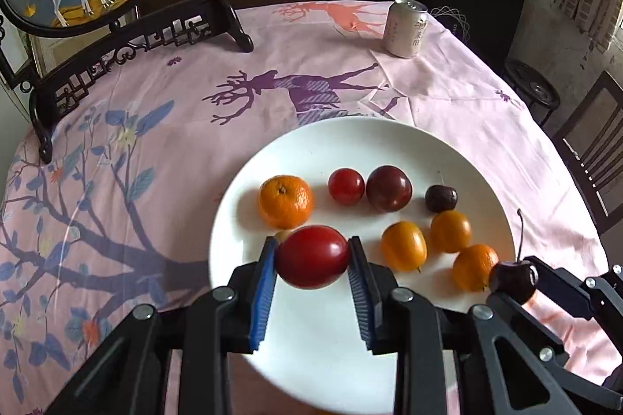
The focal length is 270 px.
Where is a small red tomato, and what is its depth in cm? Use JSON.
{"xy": [346, 186], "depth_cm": 22.0}
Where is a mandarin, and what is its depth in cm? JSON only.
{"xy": [285, 201], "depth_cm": 20.2}
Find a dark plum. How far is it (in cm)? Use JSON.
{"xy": [388, 188], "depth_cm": 21.1}
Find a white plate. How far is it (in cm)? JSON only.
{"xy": [355, 142], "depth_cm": 26.1}
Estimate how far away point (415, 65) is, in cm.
37.5
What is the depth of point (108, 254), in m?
0.203
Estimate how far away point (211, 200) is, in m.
0.237
